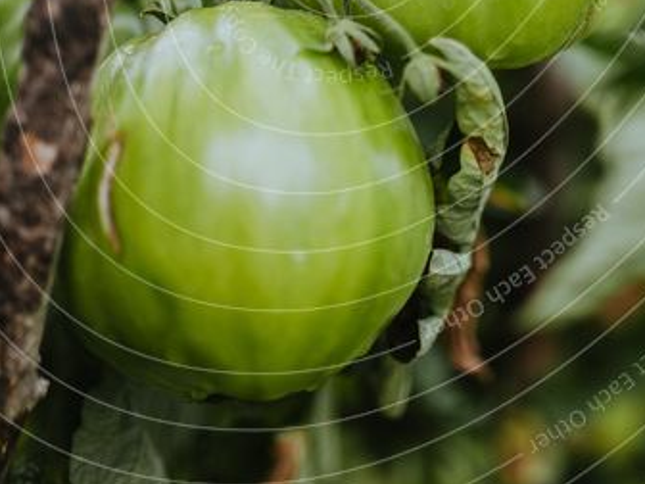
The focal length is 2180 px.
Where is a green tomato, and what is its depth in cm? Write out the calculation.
Location: (242, 208)
Opposite edges: (208, 392), (285, 12)
Apparent span = sqrt((285 - 208)**2 + (392 - 12)**2) = 388 px
Physical span ~ 8.1 cm
Depth = focal length * physical span / apparent span = 2180 * 8.1 / 388 = 45.5 cm
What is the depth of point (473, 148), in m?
0.470
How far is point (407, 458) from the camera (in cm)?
66.3
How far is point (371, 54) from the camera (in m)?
0.455
